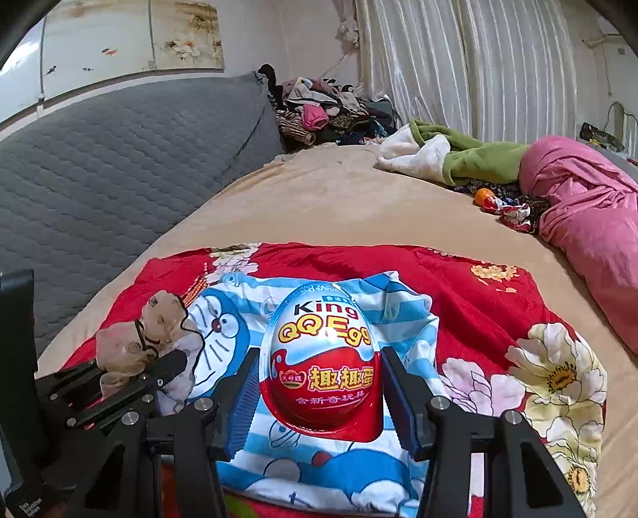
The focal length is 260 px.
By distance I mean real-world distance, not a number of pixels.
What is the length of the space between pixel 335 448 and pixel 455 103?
96.86 inches

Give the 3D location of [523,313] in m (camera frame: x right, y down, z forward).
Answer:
(0.234, 0.056, 0.226)

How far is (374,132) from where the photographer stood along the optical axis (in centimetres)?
162.9

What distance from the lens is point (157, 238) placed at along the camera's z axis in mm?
740

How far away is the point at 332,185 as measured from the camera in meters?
0.814

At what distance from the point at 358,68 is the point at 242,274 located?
2.423m

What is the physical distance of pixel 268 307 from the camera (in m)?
0.327

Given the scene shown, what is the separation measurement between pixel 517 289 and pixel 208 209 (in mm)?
871

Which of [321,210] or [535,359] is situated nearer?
[535,359]

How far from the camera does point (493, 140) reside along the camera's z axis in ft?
5.924

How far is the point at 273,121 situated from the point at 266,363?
5.400 feet

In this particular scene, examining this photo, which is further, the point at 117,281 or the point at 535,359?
the point at 117,281

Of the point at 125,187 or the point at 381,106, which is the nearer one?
the point at 125,187

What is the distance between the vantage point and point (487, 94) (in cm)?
159.2

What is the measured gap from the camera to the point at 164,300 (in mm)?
160

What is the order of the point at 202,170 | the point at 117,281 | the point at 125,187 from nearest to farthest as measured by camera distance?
the point at 117,281, the point at 125,187, the point at 202,170

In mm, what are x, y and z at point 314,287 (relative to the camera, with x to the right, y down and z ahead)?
(-2, 12, 112)

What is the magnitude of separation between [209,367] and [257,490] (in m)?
0.178

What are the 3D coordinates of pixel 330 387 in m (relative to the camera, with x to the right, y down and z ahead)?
(0.004, 0.045, 0.083)

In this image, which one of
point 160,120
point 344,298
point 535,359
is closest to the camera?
point 344,298

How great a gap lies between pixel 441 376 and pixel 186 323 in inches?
9.99

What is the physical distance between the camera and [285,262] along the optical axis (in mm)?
450

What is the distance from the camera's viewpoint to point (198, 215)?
789 mm
